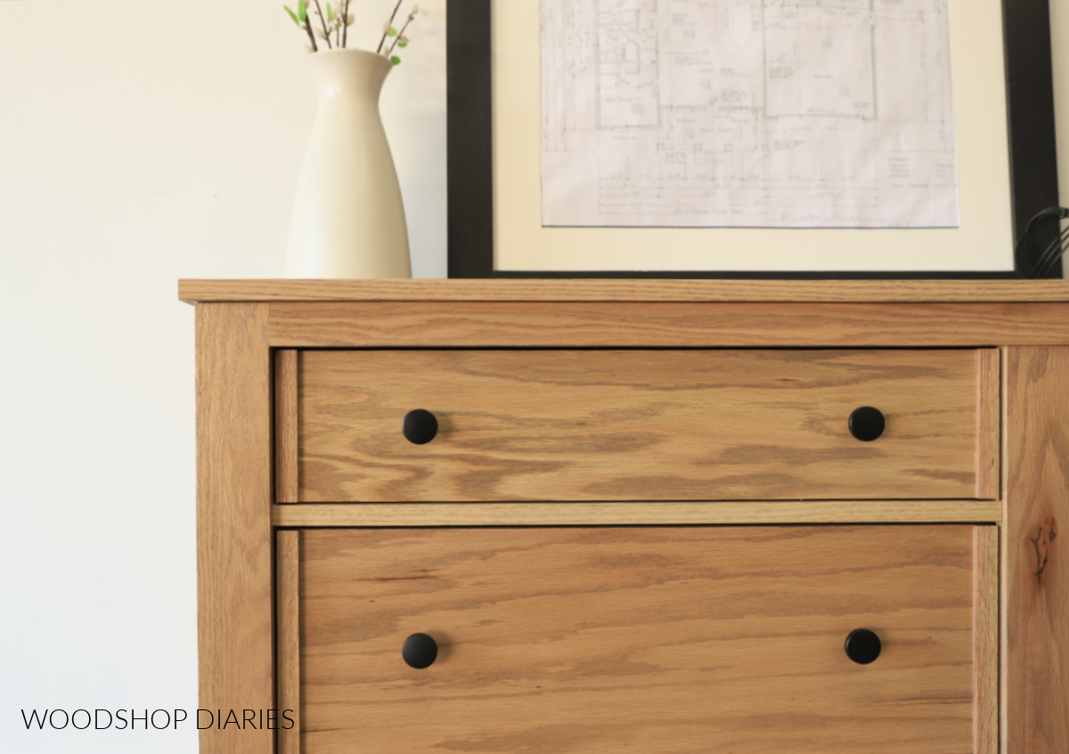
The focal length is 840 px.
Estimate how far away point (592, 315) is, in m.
0.685
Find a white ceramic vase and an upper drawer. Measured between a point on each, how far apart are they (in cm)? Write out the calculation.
White ceramic vase: at (347, 177), depth ≈ 81.1 cm
Upper drawer: at (637, 424), depth ≈ 69.7 cm
Gap across the image ≈ 35.2 cm
Depth gap = 81.1 - 69.7 = 11.4 cm
Distance = sqrt(gap across the image^2 + depth gap^2) = sqrt(35.2^2 + 11.4^2) = 37.0 cm
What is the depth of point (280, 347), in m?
0.680
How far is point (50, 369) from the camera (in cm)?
101.4
